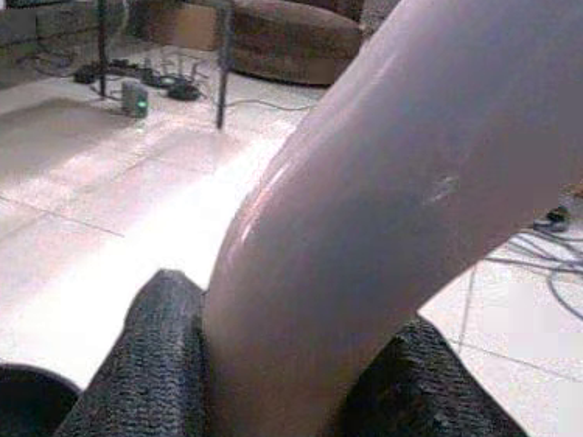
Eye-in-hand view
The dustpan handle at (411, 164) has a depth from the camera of 6 cm.
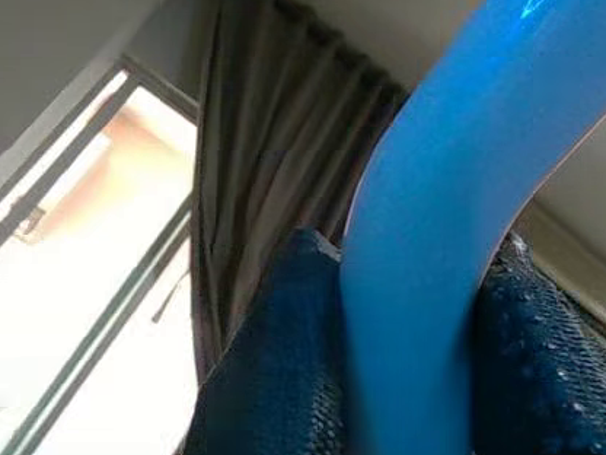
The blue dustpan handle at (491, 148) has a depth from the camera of 7 cm.
